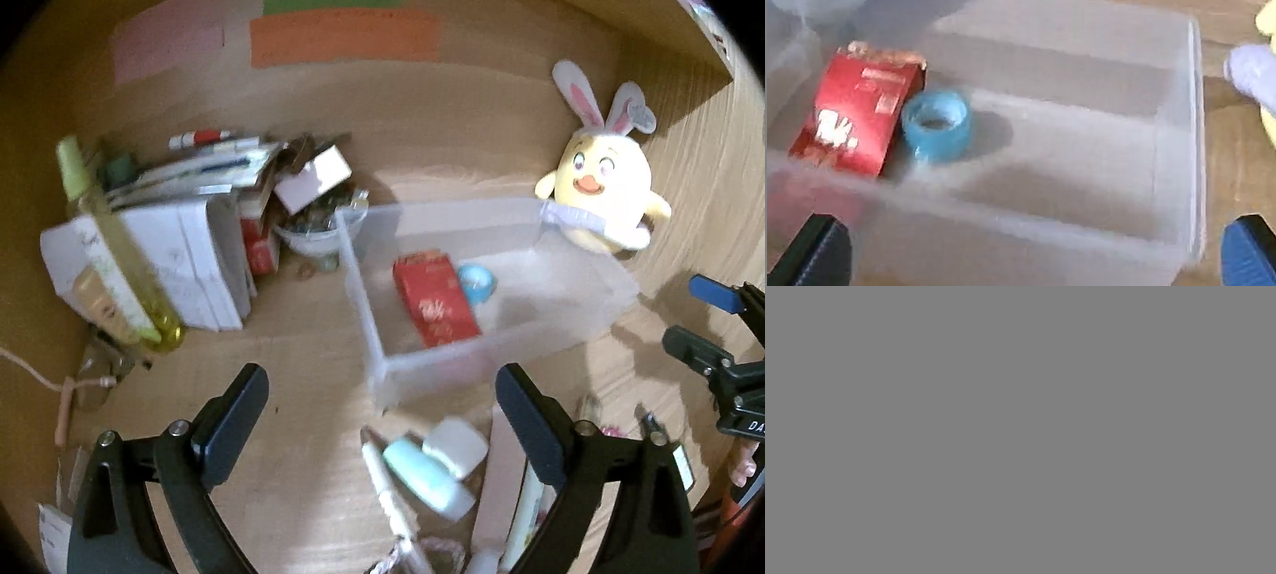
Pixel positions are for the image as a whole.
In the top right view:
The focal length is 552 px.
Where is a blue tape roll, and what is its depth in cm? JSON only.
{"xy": [938, 124], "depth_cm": 31.1}
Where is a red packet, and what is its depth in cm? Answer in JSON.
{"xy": [856, 114], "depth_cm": 29.6}
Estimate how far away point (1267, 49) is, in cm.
27.6
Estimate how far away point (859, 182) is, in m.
0.19
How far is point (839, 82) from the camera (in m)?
0.31
